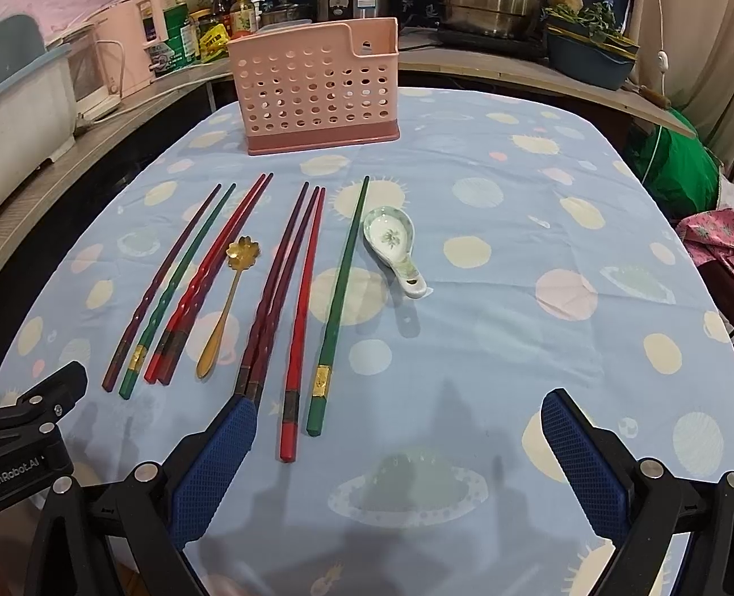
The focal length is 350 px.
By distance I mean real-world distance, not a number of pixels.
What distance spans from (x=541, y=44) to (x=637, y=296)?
2.603 feet

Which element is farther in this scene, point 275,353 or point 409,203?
point 409,203

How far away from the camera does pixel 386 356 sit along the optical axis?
7.86 inches

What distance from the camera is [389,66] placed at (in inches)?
12.35

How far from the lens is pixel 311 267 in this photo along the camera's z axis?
0.246 meters

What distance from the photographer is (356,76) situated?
31.9cm

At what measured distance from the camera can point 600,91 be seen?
1.750ft

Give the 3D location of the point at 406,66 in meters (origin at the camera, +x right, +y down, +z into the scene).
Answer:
(0.064, -0.436, 0.558)

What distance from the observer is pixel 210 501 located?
0.074 metres

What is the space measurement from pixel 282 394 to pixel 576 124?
56.5 centimetres

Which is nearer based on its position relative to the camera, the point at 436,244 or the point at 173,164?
the point at 436,244

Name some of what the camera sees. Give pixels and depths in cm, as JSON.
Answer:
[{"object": "gold flower-headed spoon", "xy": [225, 309], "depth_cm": 23.2}, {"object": "pink perforated utensil holder", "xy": [319, 87], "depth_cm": 32.5}, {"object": "white ceramic spoon", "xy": [395, 243], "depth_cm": 25.7}, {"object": "blue patterned tablecloth", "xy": [512, 235], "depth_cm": 25.6}]

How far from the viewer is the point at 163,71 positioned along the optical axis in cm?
65.4

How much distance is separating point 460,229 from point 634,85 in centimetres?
93.7

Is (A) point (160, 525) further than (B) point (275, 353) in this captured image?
No

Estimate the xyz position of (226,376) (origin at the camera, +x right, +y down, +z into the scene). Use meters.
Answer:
(-0.085, 0.047, 0.198)

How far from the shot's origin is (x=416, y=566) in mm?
124

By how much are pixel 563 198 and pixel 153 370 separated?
1.207 ft
